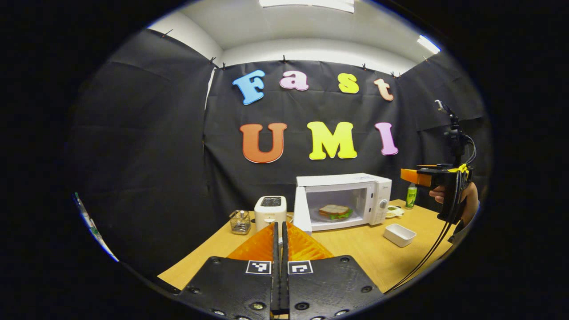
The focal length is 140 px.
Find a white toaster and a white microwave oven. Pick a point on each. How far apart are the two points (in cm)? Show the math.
White toaster: pixel (270, 212), depth: about 45.6 cm
White microwave oven: pixel (355, 186), depth: about 48.0 cm
Gap in the image plane: about 33.1 cm
Depth gap = 48.0 - 45.6 = 2.4 cm
Distance = sqrt(gap in the image plane^2 + depth gap^2) = sqrt(33.1^2 + 2.4^2) = 33.2 cm
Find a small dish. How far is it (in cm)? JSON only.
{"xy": [393, 210], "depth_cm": 55.4}
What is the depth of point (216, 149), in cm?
86.5
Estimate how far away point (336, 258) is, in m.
0.064
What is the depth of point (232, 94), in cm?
89.5
